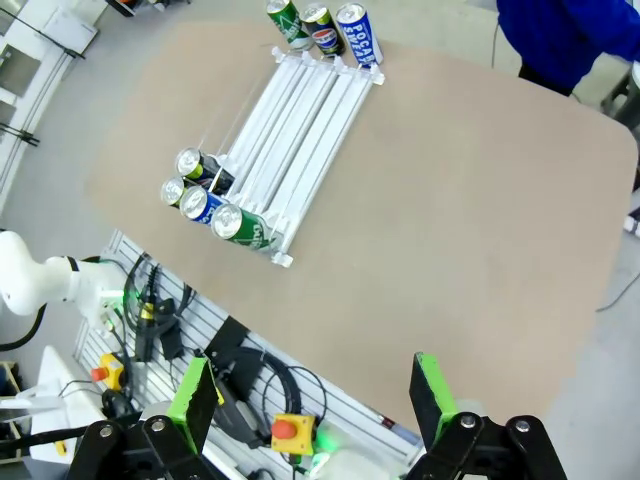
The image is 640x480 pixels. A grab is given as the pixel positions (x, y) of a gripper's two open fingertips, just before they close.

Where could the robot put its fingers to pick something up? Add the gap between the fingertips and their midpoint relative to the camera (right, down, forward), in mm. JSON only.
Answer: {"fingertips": [[233, 200], [236, 254]], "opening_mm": 81, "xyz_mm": [-124, -32, 514]}

